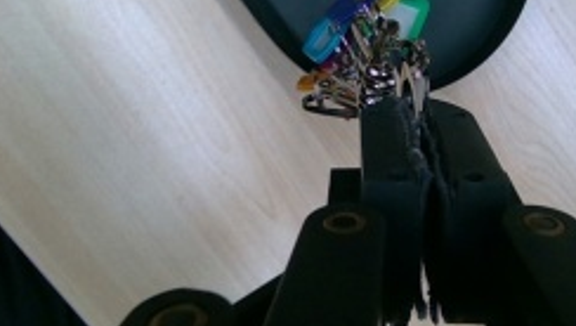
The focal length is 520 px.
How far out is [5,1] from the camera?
0.30 meters

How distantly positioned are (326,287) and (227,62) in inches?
9.92

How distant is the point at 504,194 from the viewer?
0.251 ft

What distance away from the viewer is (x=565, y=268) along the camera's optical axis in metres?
0.06

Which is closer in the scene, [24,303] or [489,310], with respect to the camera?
[489,310]

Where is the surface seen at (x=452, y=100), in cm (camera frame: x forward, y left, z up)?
(29.5, -9.8, 3.7)

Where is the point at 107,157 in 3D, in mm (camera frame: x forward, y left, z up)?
(319, 103, 4)

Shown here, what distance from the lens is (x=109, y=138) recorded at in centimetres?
31.6

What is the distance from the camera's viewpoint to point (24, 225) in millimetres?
333

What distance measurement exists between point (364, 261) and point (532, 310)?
0.070ft

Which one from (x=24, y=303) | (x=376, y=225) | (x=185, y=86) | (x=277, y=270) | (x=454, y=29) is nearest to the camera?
(x=376, y=225)

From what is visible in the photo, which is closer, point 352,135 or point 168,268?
point 352,135

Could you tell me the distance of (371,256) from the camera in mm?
67

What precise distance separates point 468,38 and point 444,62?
0.064 ft

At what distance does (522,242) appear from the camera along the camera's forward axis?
0.07 meters

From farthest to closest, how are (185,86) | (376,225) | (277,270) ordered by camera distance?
(277,270)
(185,86)
(376,225)

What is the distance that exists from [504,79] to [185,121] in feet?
0.62

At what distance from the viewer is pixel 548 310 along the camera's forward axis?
55mm

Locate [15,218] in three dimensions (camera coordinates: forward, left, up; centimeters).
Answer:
(33.2, 15.7, -3.1)

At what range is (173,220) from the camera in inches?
12.81

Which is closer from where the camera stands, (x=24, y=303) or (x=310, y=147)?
(x=310, y=147)

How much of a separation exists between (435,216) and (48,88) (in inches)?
11.09

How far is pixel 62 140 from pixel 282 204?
13.1cm
